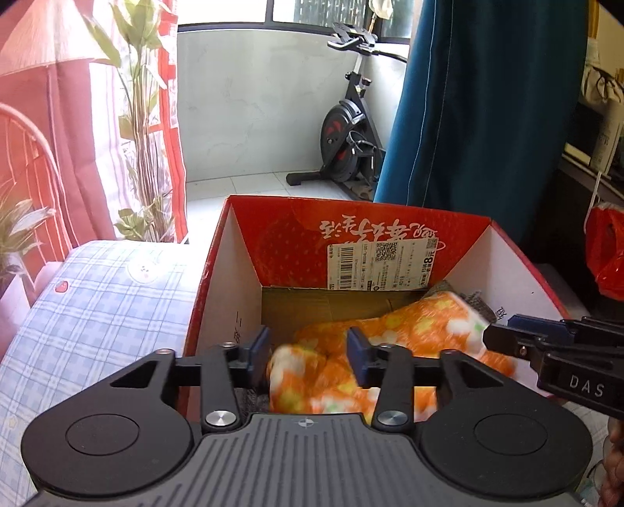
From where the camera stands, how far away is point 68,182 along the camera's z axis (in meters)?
0.348

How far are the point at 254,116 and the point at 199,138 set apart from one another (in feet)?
1.226

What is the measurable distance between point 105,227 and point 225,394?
0.577 meters

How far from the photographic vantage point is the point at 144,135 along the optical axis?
0.571m

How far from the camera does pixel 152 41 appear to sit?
46.6cm

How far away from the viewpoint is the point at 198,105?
4.958 feet

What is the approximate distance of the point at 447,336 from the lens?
0.727 ft

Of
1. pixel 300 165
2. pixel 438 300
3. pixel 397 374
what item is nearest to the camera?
pixel 397 374

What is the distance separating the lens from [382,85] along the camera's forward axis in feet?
4.240

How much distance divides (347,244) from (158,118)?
0.637 meters

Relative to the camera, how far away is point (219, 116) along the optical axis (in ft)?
5.248

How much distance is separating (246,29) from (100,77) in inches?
57.54

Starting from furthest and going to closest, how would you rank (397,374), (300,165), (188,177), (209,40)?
(300,165) > (188,177) > (209,40) > (397,374)

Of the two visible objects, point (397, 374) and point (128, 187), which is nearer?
point (397, 374)

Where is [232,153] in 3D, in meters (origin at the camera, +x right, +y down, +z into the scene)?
(-0.491, -0.722, 1.775)

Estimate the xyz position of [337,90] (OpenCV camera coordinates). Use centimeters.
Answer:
(20.6, -116.7, 171.6)

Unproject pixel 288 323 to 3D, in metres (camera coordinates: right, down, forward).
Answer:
(-0.021, 0.064, 0.306)

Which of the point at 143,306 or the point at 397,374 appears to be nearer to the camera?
the point at 397,374

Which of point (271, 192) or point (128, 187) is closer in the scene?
point (128, 187)

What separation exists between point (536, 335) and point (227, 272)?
22.5cm

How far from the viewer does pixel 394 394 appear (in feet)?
0.227

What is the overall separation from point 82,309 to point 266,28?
1.874 meters

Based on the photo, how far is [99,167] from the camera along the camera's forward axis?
1.414ft
